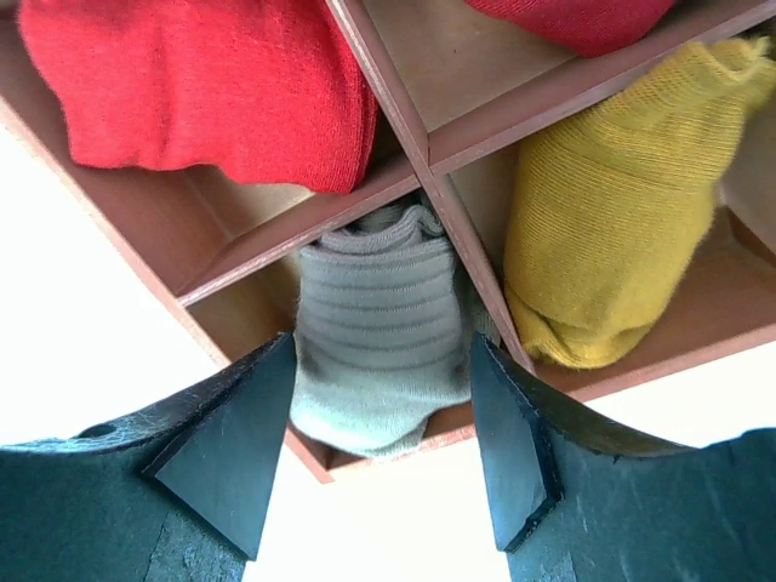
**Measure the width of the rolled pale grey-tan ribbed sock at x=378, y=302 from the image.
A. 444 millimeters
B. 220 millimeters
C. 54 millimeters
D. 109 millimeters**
C

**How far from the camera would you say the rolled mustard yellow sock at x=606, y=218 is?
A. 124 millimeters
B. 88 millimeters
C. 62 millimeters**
A

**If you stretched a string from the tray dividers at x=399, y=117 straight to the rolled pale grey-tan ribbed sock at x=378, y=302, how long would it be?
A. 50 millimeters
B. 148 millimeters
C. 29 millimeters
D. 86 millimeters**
A

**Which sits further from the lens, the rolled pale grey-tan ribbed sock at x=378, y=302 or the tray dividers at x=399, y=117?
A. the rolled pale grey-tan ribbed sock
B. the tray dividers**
A

